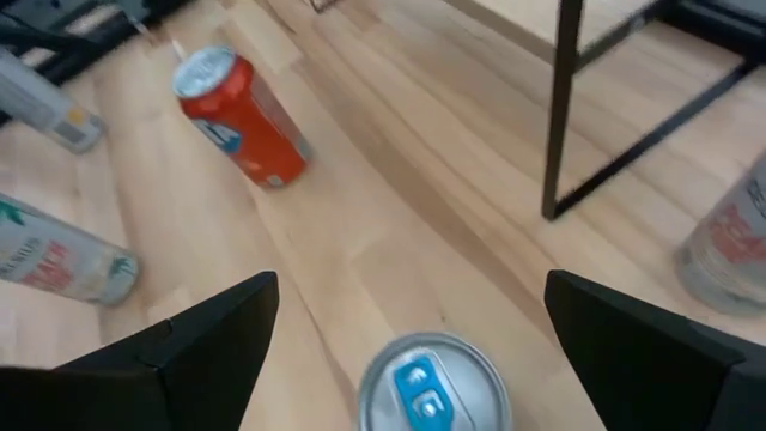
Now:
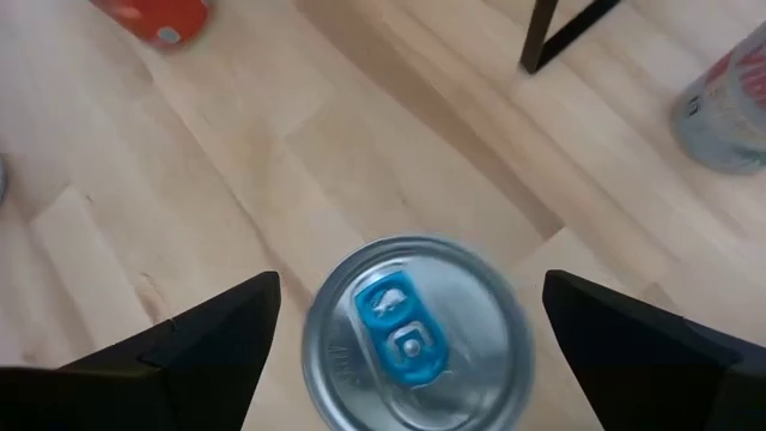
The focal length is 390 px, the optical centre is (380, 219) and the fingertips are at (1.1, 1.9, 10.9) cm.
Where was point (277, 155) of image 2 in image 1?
[342, 273]
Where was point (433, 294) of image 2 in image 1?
[447, 375]
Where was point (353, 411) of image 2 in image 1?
out of view
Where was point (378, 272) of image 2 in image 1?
[411, 355]
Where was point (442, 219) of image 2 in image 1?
[473, 336]
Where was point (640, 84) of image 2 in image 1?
[645, 235]
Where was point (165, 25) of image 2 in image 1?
[274, 174]
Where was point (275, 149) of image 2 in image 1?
[342, 269]
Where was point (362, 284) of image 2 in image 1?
[400, 363]
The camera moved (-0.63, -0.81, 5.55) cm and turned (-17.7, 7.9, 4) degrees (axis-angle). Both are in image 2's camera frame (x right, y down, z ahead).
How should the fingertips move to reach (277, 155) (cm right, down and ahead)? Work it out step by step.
In image 1: (342, 273)
Lens distortion: small
With the camera's turn undone = (342, 273) rotated by (17.7, -7.9, -4) degrees = (286, 156)
Disparity in x = 286 - 277 = 9 px, too small to triangulate
Depth by eye ≈ 25.1 cm
Right of the camera = (x - centre x) · depth / focal length = (277 - 380) · 25.1 / 390 = -6.6 cm
Down from the camera = (y - centre y) · depth / focal length = (155 - 219) · 25.1 / 390 = -4.1 cm
Offset = (right, down, depth) - fingertips = (-6.6, -4.1, 25.1) - (1.1, 1.9, 10.9) = (-7.7, -6.0, 14.2) cm
If I closed now, would that point be between the fingertips? no
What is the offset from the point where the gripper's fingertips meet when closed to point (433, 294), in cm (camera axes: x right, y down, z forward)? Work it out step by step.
In image 1: (447, 375)
Lens distortion: small
With the camera's turn undone = (447, 375) rotated by (17.7, -7.9, -4) degrees = (395, 243)
Disparity in y = 243 - 294 = -51 px
Pixels from centre = 243 - 219 = 24 px
Depth = (focal length · move down - pixels from centre · move ahead) / disparity = (390 · (-0.81) - 24 · 5.55) / (-51) = (-315.9 - 133.2) / (-51) = -449.1 / (-51) = 8.8 cm
Right of the camera = (x - centre x) · depth / focal length = (433 - 380) · 8.8 / 390 = 1.2 cm
Down from the camera = (y - centre y) · depth / focal length = (294 - 219) · 8.8 / 390 = 1.7 cm
Offset = (right, down, depth) - fingertips = (1.2, 1.7, 8.8) - (1.1, 1.9, 10.9) = (0.1, -0.2, -2.1) cm
If I closed now, would that point be between the fingertips? yes
